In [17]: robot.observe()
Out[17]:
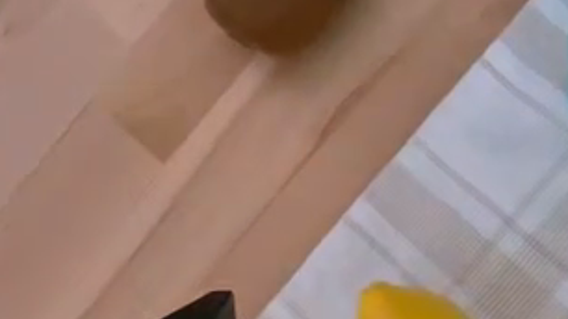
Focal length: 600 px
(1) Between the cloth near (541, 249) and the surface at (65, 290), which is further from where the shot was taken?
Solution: the surface at (65, 290)
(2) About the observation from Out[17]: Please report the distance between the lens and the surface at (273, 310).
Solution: ~22.2 centimeters
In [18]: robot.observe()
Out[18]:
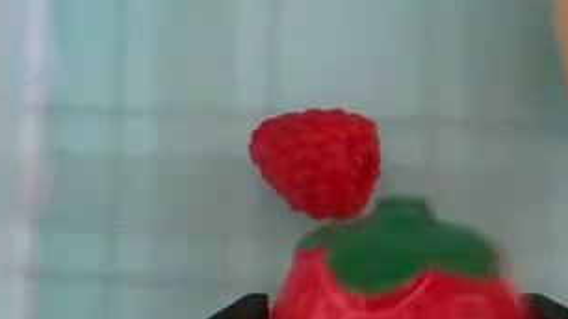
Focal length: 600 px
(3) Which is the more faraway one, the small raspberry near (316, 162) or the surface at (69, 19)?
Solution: the surface at (69, 19)
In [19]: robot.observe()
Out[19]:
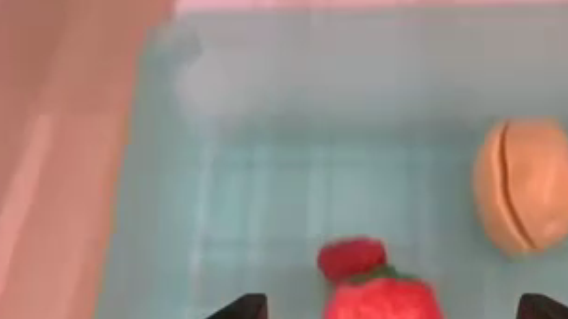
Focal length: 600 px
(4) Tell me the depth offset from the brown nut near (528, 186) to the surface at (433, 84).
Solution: ~4.0 centimeters
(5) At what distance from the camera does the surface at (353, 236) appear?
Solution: ~25.2 centimeters
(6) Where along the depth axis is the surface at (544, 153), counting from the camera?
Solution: ~21.7 centimeters
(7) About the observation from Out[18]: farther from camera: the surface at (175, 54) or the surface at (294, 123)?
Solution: the surface at (175, 54)
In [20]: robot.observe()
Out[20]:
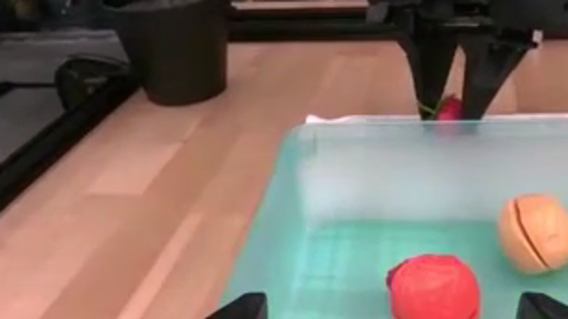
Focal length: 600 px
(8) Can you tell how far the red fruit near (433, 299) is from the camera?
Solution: ~26.4 centimeters
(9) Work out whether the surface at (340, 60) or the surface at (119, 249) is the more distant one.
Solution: the surface at (340, 60)
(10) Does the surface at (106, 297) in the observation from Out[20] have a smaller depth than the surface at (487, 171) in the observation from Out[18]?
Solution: no
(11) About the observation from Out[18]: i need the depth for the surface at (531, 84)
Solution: ~13.6 centimeters
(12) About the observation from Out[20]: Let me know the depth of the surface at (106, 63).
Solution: ~63.8 centimeters
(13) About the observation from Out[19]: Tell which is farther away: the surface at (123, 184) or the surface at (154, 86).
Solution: the surface at (123, 184)
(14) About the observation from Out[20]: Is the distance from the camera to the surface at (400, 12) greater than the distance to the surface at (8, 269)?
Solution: yes
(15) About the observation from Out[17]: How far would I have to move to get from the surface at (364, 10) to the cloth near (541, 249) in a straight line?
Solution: ~11.5 centimeters
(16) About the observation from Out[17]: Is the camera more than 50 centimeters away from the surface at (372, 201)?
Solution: no
